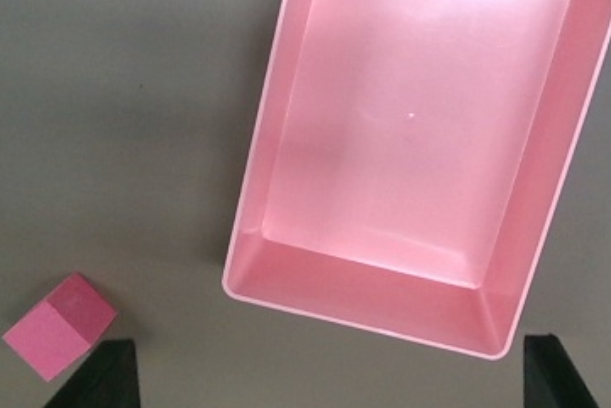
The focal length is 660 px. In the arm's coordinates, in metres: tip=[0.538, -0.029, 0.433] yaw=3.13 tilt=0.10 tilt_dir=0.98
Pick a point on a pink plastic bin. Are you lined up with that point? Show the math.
Pink plastic bin: at (273, 97)
Going straight down, the gripper lands at: (383, 79)
Offset right in the image ≈ -0.086 m
Offset up in the image ≈ -0.004 m
Image right, in the arm's axes = (cos(yaw), sin(yaw)) = (cos(3.13), sin(3.13)) = (-1.000, 0.012)
Image up, in the arm's axes = (-sin(yaw), cos(yaw)) = (-0.012, -1.000)
Move = offset right × image right + offset up × image up = -0.086 × (-1.000, 0.012) + (-0.004) × (-0.012, -1.000) = (0.086, 0.003) m
Goal = tip + move = (0.538, -0.029) + (0.086, 0.003) = (0.624, -0.026) m
Distance to move = √(0.086² + 0.003²) = 0.086 m
Lined up (within 0.02 m)? 0.086 ≥ 0.02, so no
